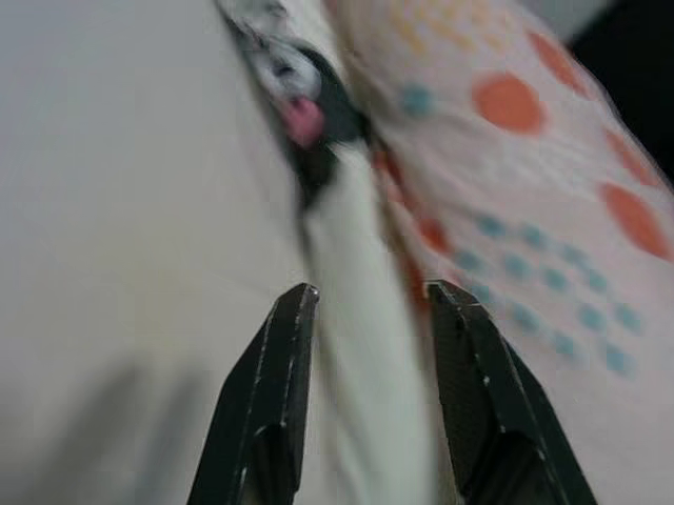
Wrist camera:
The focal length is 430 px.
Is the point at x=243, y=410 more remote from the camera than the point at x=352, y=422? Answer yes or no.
No.
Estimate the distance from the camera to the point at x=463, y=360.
8.4 cm.
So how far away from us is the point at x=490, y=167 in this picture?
29.1 cm.
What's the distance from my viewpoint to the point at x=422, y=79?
34.4 cm.
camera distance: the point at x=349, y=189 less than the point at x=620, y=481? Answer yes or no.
No.
